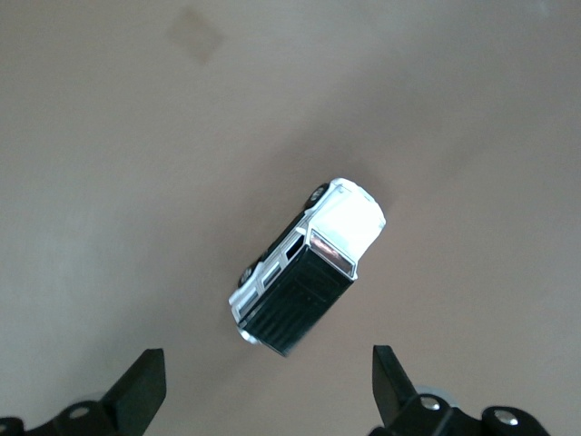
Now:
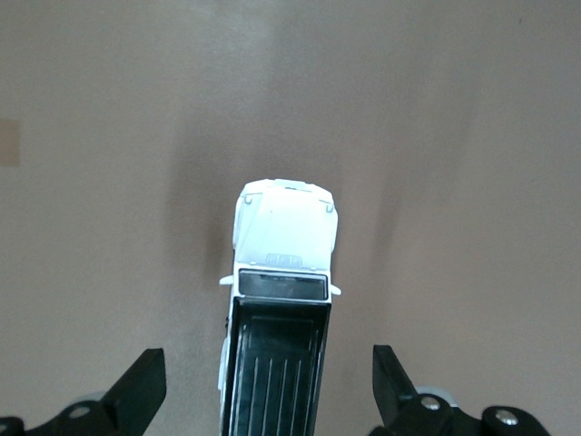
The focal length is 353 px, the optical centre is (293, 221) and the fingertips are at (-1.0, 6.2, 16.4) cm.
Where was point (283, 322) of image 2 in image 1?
[323, 275]
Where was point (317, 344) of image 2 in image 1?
[330, 299]
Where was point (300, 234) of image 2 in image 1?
[355, 230]
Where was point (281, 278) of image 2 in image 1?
[331, 249]
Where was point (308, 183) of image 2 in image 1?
[375, 201]
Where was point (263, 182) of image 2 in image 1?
[352, 184]
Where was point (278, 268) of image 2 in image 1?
[332, 241]
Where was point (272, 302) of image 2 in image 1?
[324, 261]
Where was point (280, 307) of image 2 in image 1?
[327, 266]
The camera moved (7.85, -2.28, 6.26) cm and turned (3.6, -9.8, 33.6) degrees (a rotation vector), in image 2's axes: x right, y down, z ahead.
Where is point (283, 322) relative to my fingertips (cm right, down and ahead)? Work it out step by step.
Same point in image 1: (323, 275)
Lens distortion: small
Without the rotation = (323, 275) rotated by (-3.6, 9.8, -33.6) degrees = (415, 254)
Parallax in x = 415 − 283 = 132 px
Pixels from centre = 415 − 293 = 122 px
Depth = (focal length × move right − pixels from centre × move ahead) ÷ parallax = (353 × 7.85 − 122 × 6.26) ÷ 132 = (2771.05 − 763.72) ÷ 132 = 2007.33 ÷ 132 = 15.2 cm
Right of the camera = (x − centre x) × depth ÷ focal length = (283 − 293) × 15.2 ÷ 353 = -0.4 cm
Down from the camera = (y − centre y) × depth ÷ focal length = (322 − 221) × 15.2 ÷ 353 = 4.3 cm
Offset = (right, down, depth) − fingertips = (-0.4, 4.3, 15.2) − (-1.0, 6.2, 16.4) = (0.6, -1.9, -1.2) cm
Between the fingers? no
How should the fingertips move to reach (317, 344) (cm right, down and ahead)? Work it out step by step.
Same point in image 1: (330, 299)
Lens distortion: small
Without the rotation = (330, 299) rotated by (-3.6, 9.8, -33.6) degrees = (437, 272)
Parallax in x = 437 − 317 = 120 px
Pixels from centre = 437 − 293 = 144 px
Depth = (focal length × move right − pixels from centre × move ahead) ÷ parallax = (353 × 7.85 − 144 × 6.26) ÷ 120 = (2771.05 − 901.44) ÷ 120 = 1869.61 ÷ 120 = 15.6 cm
Right of the camera = (x − centre x) × depth ÷ focal length = (317 − 293) × 15.6 ÷ 353 = 1.1 cm
Down from the camera = (y − centre y) × depth ÷ focal length = (344 − 221) × 15.6 ÷ 353 = 5.4 cm
Offset = (right, down, depth) − fingertips = (1.1, 5.4, 15.6) − (-1.0, 6.2, 16.4) = (2.1, -0.8, -0.8) cm
Between the fingers? maybe
